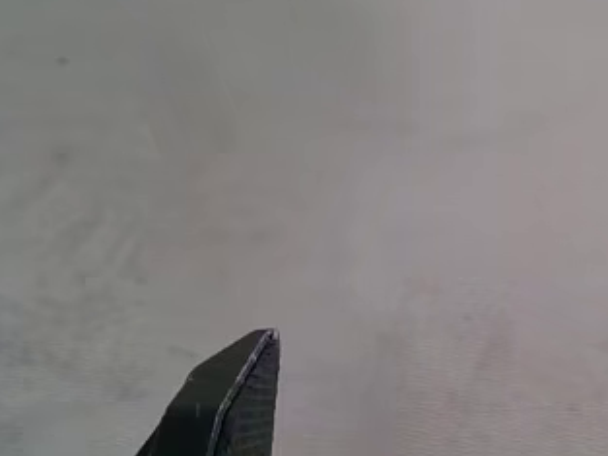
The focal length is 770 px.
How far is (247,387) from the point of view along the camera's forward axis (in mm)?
87

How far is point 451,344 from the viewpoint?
170 millimetres

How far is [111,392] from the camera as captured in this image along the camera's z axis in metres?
0.167

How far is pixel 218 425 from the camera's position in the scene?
3.08 inches

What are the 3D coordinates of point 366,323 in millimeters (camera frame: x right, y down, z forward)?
(15, 22, 175)

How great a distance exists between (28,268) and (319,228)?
70mm

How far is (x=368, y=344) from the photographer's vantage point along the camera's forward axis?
6.74 inches

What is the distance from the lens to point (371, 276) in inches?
7.23

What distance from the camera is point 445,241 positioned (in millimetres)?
189

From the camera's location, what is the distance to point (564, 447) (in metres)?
0.153

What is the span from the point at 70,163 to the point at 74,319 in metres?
0.051

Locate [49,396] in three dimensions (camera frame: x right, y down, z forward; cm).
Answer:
(-5.3, 3.6, 16.8)

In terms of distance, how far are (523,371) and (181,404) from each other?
10.3 centimetres

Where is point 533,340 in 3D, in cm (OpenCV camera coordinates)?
(5.2, 2.6, 17.0)

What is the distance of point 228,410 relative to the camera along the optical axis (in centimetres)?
8.1
